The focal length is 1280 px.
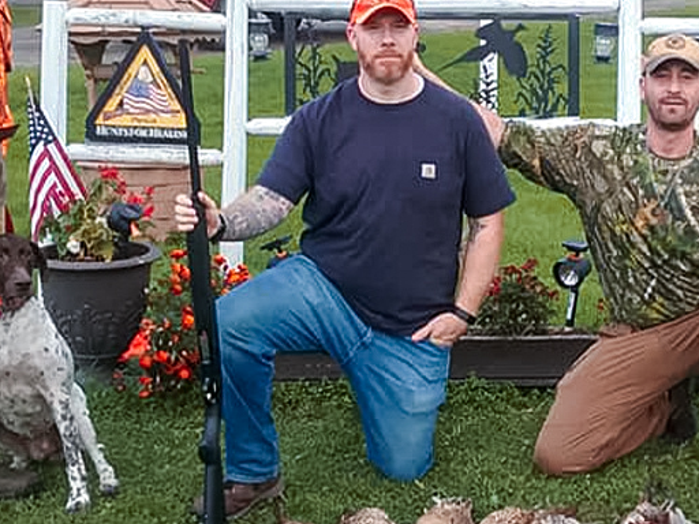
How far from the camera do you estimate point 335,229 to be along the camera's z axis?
394 cm

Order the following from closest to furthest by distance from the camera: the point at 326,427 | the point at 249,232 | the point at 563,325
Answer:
the point at 249,232 < the point at 326,427 < the point at 563,325

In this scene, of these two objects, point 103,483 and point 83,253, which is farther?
point 83,253

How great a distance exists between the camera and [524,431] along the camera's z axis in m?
4.48

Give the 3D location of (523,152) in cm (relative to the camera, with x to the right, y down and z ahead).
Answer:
(56, -35, 407)

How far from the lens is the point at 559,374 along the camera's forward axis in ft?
15.8

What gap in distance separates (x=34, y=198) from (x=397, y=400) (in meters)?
1.71

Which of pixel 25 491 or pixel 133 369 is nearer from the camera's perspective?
pixel 25 491

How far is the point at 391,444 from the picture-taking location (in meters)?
4.03

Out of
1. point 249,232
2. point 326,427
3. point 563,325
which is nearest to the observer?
point 249,232

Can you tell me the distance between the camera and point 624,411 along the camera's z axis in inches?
158

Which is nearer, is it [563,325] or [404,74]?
[404,74]

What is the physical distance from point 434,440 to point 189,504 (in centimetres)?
90

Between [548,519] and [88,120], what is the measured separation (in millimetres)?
3246

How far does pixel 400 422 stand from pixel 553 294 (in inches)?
54.9

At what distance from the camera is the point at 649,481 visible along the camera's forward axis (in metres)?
3.97

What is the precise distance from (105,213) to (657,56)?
2.23m

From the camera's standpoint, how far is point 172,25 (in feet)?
18.4

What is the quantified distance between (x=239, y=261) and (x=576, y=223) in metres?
3.05

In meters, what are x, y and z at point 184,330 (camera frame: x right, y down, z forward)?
(-0.59, 0.25, 4.75)

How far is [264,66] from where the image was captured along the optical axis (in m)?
13.7

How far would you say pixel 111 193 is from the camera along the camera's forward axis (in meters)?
5.14

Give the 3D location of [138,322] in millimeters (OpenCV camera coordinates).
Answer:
(-796, 228, 4986)
